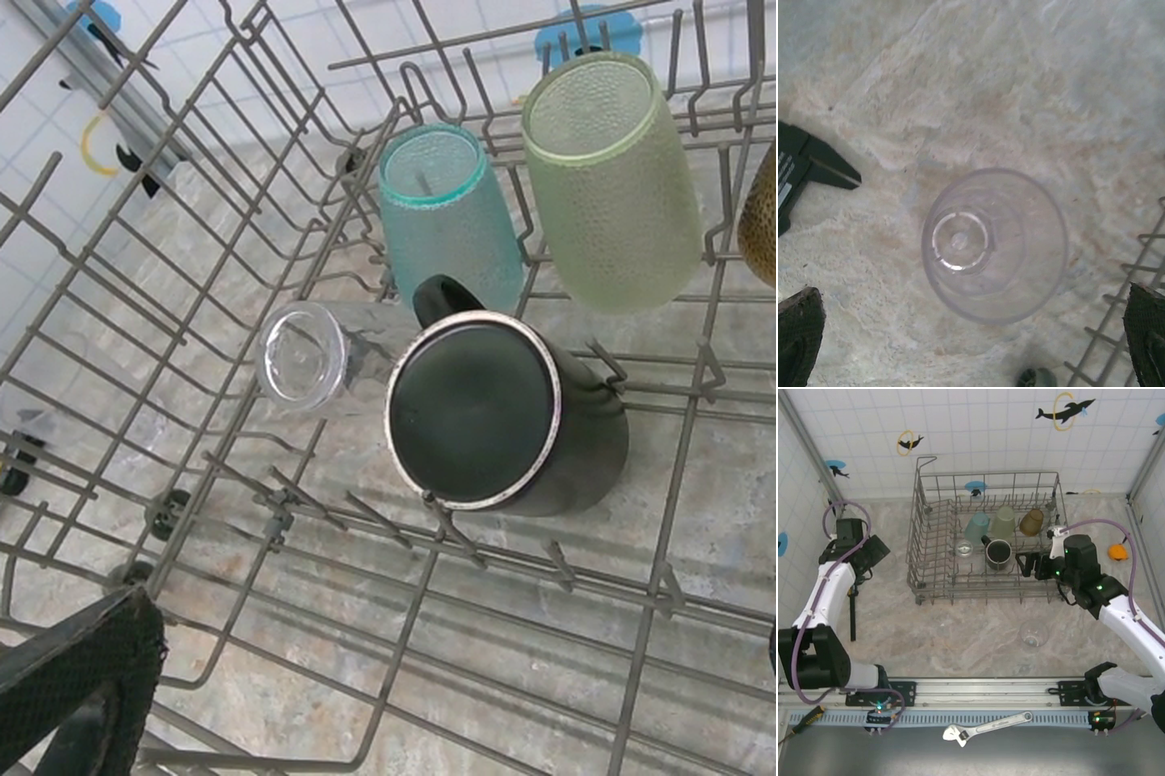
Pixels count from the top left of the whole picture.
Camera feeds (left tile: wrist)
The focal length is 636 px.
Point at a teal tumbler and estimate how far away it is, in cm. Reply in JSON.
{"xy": [448, 209], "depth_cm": 30.0}
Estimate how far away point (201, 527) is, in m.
0.442
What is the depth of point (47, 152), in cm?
71.3
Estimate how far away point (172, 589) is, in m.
0.424
